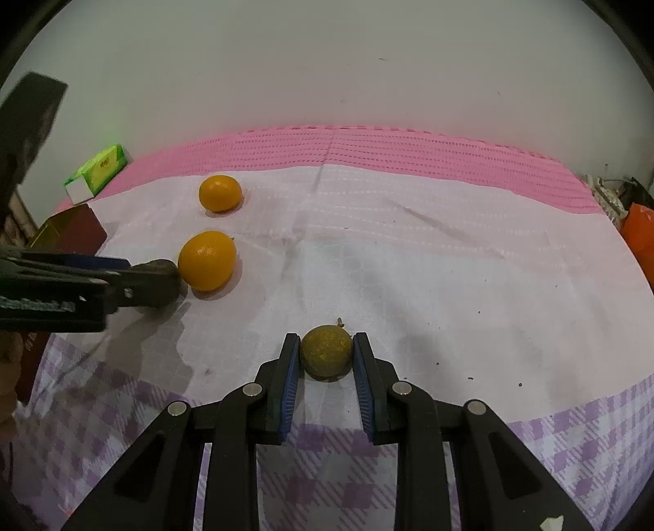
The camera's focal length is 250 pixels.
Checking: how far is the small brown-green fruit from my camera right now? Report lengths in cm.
10.2 cm
